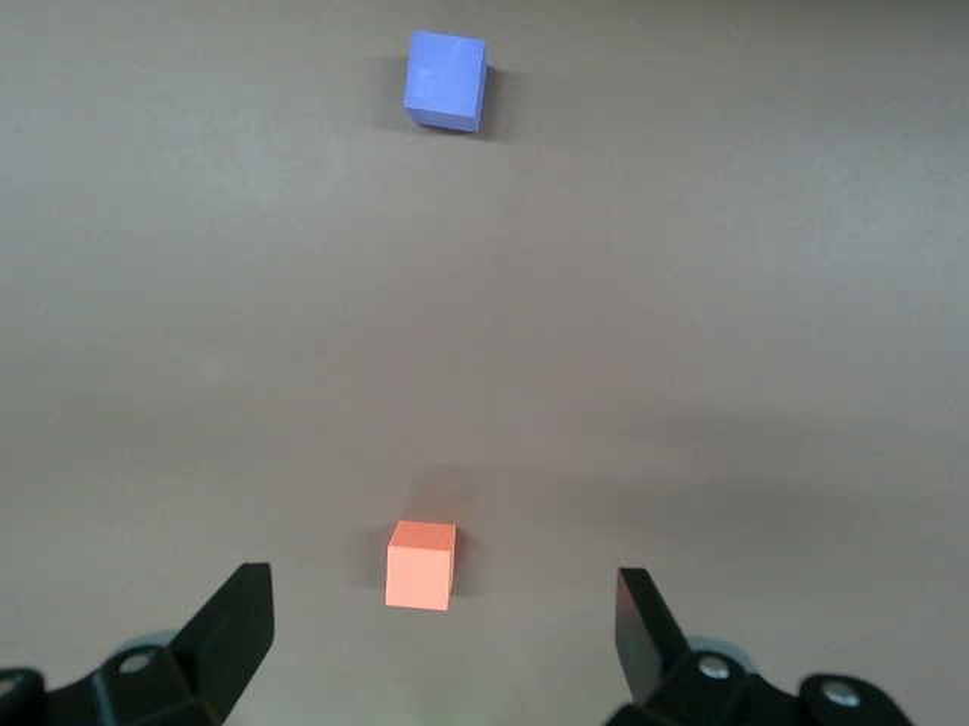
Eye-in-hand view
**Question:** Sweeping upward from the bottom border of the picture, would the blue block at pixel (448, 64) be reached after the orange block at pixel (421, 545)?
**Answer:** yes

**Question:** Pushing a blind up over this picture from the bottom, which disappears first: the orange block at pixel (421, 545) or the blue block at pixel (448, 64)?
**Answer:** the orange block

